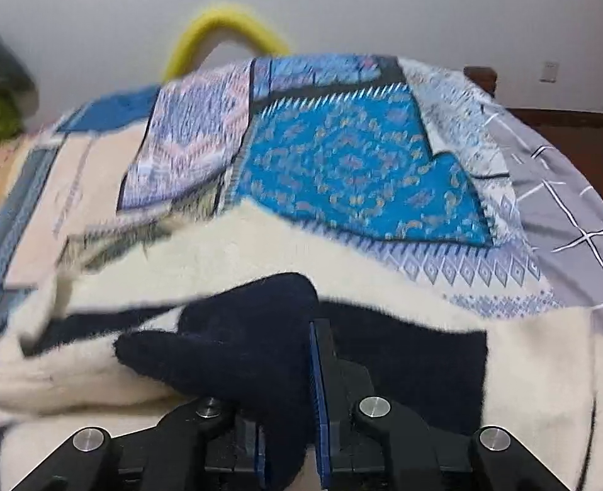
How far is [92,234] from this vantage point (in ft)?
1.46

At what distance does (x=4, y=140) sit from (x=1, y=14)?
1.791 feet

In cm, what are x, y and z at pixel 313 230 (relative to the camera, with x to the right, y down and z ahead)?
(1.0, -1.2, 31.8)

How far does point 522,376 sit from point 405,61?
0.51 metres

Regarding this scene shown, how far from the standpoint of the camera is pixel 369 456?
0.07 m

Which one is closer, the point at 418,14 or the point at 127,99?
the point at 127,99

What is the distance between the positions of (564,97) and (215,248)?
1.70 m

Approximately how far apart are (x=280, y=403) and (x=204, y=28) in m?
1.37

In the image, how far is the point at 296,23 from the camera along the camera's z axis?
3.857 feet

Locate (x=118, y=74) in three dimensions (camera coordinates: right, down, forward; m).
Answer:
(-0.701, -0.660, 1.274)

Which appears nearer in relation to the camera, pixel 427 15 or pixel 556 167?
pixel 556 167

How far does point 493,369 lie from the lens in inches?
7.93

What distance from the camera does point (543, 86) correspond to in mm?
1282

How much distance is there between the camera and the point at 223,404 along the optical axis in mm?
78

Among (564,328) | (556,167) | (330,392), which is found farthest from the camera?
(556,167)

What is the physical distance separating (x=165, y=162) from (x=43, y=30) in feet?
4.11

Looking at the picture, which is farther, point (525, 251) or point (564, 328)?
point (525, 251)

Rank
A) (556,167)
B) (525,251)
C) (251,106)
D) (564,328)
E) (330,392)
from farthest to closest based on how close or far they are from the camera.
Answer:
(251,106)
(556,167)
(525,251)
(564,328)
(330,392)

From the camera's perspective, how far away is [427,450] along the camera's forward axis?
6.3 cm

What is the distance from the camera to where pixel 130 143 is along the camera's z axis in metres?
0.54

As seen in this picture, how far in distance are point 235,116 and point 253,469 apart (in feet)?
1.71

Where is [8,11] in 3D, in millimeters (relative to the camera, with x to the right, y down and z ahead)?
(-1162, -933, 1004)

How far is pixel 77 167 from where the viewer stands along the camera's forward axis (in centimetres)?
52.4
